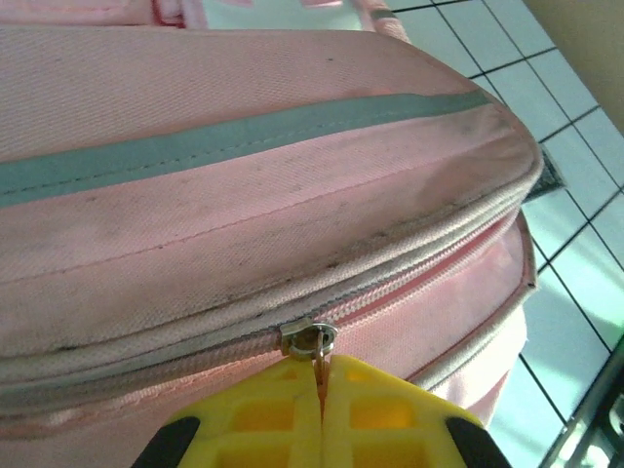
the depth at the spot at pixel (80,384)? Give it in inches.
About 3.0 inches.
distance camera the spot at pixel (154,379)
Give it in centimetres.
I'd estimate 8.2 centimetres.
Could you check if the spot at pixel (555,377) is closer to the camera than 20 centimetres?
No
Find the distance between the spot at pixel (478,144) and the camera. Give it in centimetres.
I'd say 15.8 centimetres.
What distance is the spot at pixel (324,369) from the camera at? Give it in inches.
Its depth is about 3.3 inches.
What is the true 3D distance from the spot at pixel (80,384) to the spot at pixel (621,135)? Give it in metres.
roughly 0.667 metres
